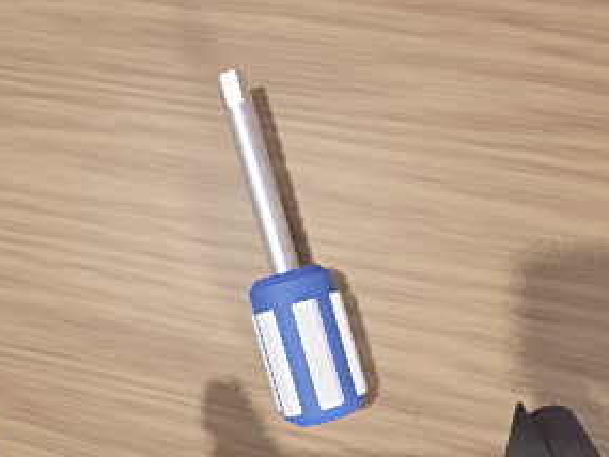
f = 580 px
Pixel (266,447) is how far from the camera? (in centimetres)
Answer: Around 19.2 cm.
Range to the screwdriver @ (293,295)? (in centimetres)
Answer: The depth is 16.7 cm.
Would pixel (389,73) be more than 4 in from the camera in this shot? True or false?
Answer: True.
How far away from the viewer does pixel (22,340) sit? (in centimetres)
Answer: Pixel (22,340) sits about 20.8 cm away.
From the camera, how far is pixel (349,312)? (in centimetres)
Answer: Approximately 19.1 cm.
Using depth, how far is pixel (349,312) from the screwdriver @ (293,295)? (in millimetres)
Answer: 31 mm or so.
